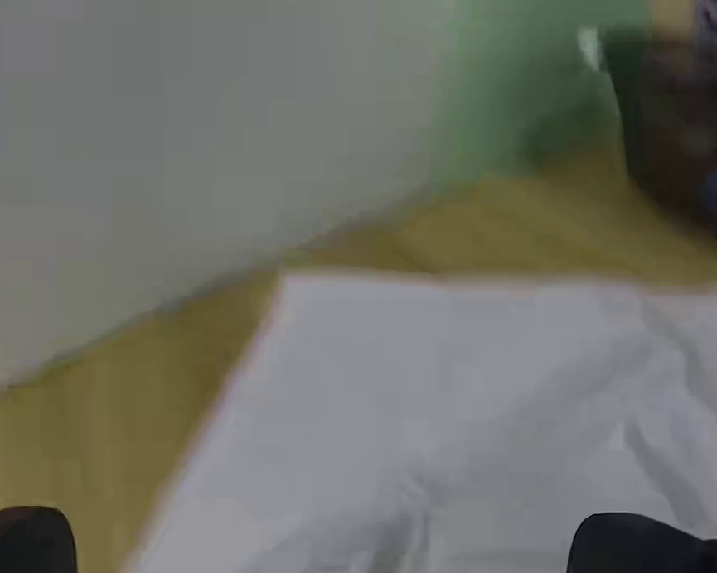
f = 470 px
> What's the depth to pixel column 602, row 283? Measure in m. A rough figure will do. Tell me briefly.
Relative to the camera, pixel column 602, row 283 sits at a depth of 0.37 m.
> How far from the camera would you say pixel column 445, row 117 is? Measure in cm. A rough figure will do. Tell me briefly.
The distance from the camera to pixel column 445, row 117 is 50 cm.
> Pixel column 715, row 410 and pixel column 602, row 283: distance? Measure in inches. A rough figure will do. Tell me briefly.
Pixel column 715, row 410 and pixel column 602, row 283 are 6 in apart.
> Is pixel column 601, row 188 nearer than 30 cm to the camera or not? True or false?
False.
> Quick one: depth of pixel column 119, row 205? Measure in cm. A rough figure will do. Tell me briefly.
Relative to the camera, pixel column 119, row 205 sits at a depth of 37 cm.
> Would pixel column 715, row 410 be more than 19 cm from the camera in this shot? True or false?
True.
